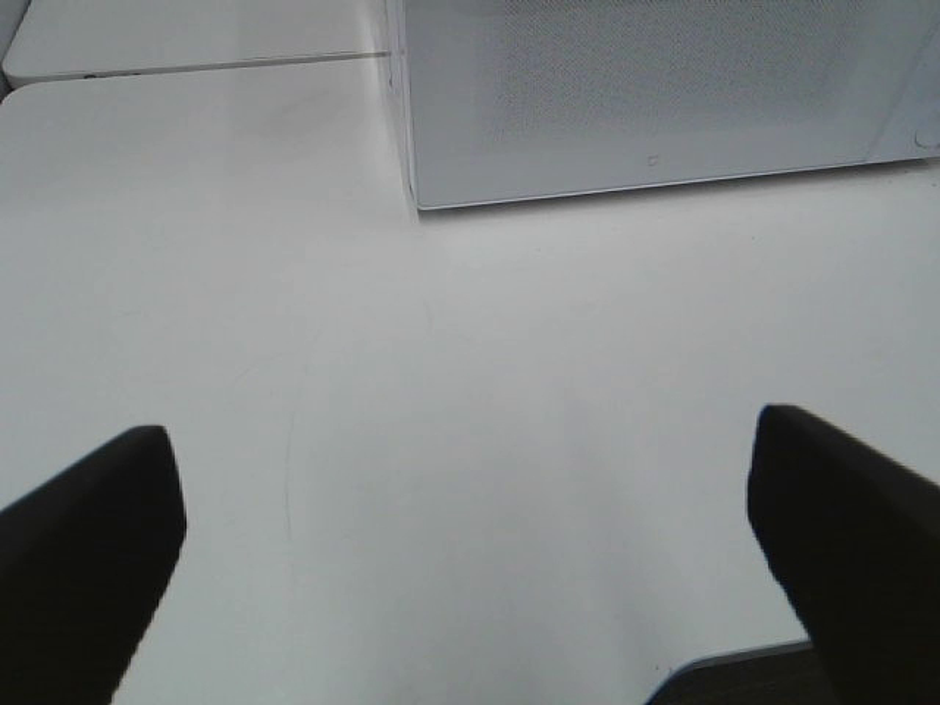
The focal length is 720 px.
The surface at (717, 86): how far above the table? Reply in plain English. Its height is 9.4 cm.
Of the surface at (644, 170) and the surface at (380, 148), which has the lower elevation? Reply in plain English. The surface at (380, 148) is lower.
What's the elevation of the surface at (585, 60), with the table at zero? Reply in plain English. It's 12.3 cm up.
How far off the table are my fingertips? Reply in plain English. The drop is 24.9 cm.
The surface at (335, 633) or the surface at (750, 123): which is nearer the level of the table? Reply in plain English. It's the surface at (335, 633).
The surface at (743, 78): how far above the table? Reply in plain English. It's 9.7 cm up.
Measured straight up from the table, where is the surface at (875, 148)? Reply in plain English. It's 2.3 cm up.
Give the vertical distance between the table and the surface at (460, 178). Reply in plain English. It's 4.6 cm up.
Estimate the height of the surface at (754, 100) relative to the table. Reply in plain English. Its height is 7.9 cm.
